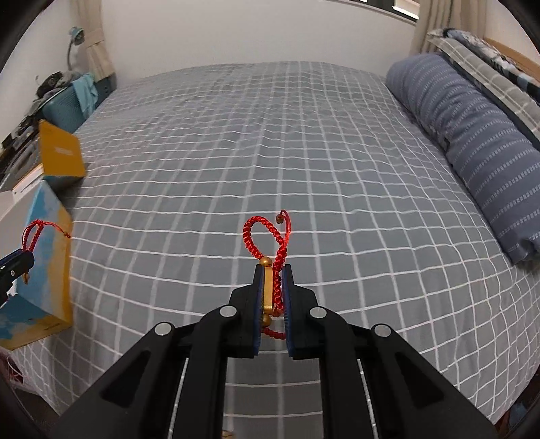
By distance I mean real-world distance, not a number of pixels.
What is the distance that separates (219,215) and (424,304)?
310 mm

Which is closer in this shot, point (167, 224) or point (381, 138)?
point (167, 224)

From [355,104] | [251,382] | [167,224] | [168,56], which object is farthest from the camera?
[168,56]

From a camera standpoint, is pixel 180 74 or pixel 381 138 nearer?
pixel 381 138

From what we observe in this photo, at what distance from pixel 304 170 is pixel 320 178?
0.112 ft

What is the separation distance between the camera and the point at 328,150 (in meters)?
0.419

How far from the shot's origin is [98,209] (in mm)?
304

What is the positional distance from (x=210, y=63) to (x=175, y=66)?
20.1 cm

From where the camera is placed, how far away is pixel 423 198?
0.319 metres

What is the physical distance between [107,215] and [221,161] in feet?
0.807

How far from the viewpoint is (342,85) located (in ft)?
2.185

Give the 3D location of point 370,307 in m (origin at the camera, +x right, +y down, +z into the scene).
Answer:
(0.115, 0.101, 0.205)

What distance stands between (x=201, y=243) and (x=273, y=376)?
7.19 inches

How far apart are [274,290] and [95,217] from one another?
38.0cm

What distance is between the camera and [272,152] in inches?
16.07

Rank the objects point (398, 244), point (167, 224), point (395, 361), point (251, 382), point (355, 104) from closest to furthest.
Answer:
point (395, 361)
point (251, 382)
point (398, 244)
point (167, 224)
point (355, 104)

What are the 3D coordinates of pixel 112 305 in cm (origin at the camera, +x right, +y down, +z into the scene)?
(-20.8, 11.1, 19.9)

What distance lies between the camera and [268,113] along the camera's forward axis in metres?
0.533

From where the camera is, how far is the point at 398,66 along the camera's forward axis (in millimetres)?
550

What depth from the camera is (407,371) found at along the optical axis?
0.040 metres

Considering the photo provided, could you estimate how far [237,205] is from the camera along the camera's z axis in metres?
0.310

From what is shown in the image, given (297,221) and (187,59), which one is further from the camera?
(187,59)

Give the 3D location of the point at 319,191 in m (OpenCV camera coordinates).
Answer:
(0.080, -0.045, 0.331)
